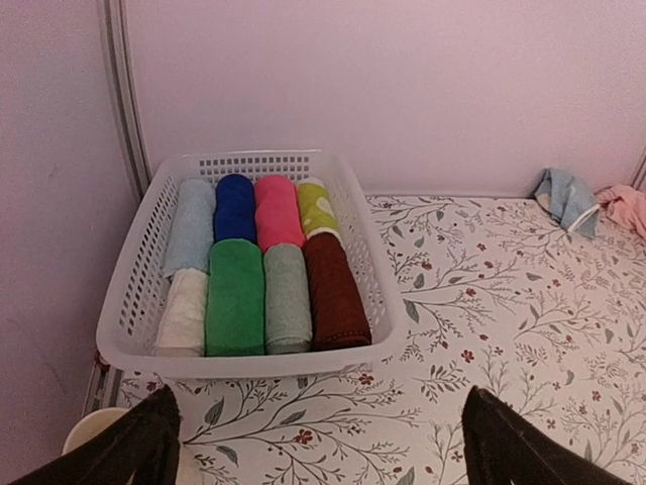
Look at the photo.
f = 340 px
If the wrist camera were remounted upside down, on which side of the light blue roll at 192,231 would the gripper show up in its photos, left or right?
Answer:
left
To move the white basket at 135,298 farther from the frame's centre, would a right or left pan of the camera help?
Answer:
right
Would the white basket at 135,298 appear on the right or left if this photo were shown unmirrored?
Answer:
left
